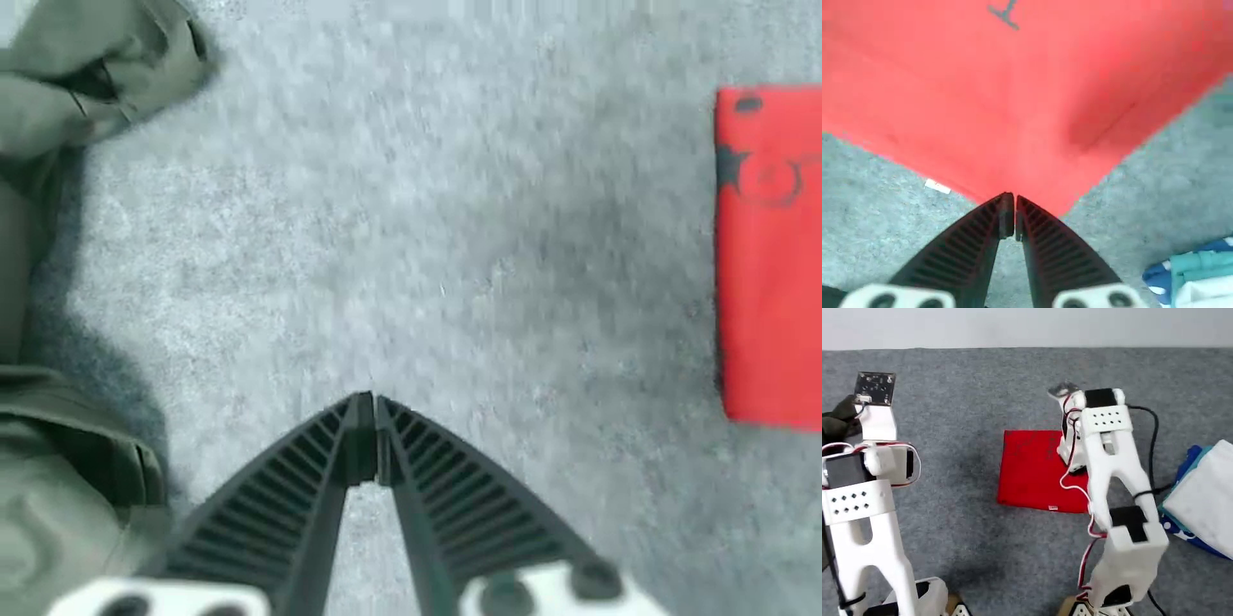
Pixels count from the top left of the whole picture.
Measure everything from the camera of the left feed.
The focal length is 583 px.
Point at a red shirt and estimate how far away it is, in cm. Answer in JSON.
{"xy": [771, 257], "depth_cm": 21.2}
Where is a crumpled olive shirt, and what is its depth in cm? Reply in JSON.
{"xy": [77, 65], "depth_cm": 22.5}
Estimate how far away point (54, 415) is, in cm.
19.9
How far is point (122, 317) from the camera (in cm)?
24.0
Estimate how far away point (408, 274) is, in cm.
23.6
